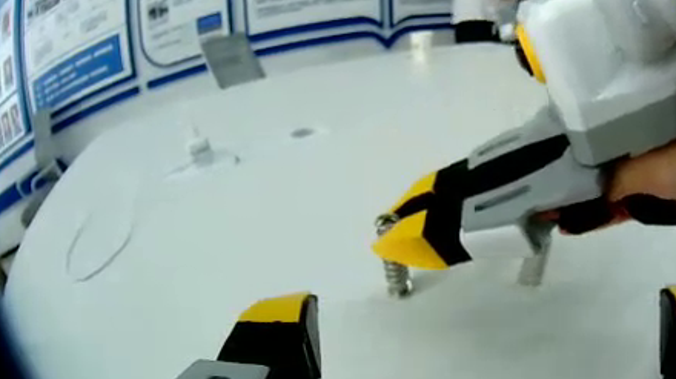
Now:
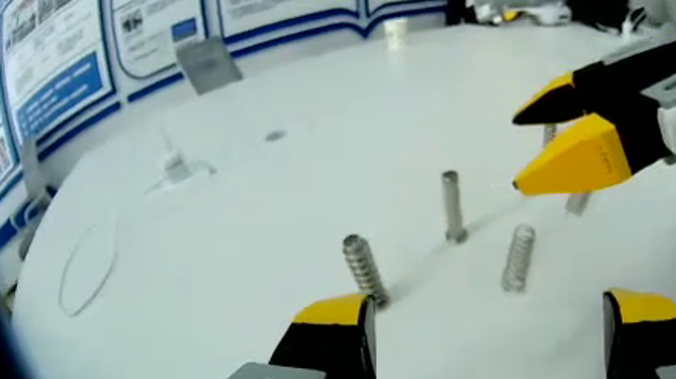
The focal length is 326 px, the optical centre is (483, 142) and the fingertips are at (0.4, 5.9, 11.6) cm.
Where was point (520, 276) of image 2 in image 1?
[536, 272]
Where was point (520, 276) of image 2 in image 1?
[536, 272]
